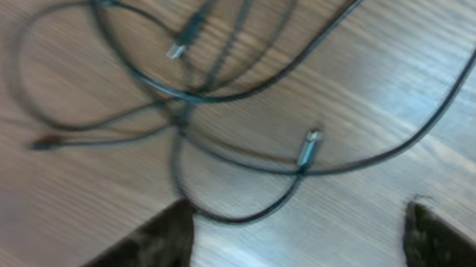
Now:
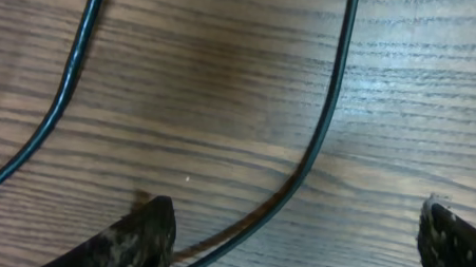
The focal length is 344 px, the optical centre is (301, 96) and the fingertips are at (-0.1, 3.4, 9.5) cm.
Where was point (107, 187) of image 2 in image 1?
[303, 114]
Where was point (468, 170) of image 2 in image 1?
out of view
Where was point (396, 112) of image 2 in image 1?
out of view
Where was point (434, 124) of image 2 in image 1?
out of view
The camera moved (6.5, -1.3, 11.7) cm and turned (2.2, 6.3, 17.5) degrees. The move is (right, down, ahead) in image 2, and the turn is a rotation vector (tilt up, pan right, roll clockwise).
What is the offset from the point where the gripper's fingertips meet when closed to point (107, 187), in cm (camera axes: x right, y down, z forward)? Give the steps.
Match in image 1: (303, 114)
Lens distortion: small
With the camera's turn undone = (303, 114) rotated by (-2.2, -6.3, -17.5) degrees = (273, 132)
Shift in x = 273 - 107 = 166 px
Pixels from centre = 273 - 301 = -28 px
Depth = (focal length * move right - pixels from centre * move ahead) / shift = (344 * 6.5 - (-28) * 11.7) / 166 = (2236 - (-327.6)) / 166 = 2563.6 / 166 = 15.4 cm
Right of the camera ≈ -8.8 cm
Down from the camera ≈ 4.1 cm
Offset = (right, down, depth) - fingertips = (-8.8, 4.1, 15.4) - (-0.1, 3.4, 9.5) = (-8.7, 0.7, 5.9) cm
Would closing now pinch that exact spot? no
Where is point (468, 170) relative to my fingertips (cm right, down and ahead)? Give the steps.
Match in image 1: out of view, so can't triangulate
Depth ≈ 15.5 cm
Right of the camera = (x - centre x) * depth / focal length = (468 - 301) * 15.5 / 344 = 7.5 cm
Down from the camera = (y - centre y) * depth / focal length = (170 - 96) * 15.5 / 344 = 3.3 cm
Offset = (right, down, depth) - fingertips = (7.5, 3.3, 15.5) - (-0.1, 3.4, 9.5) = (7.6, -0.1, 6.0) cm
Would closing now pinch that exact spot? no
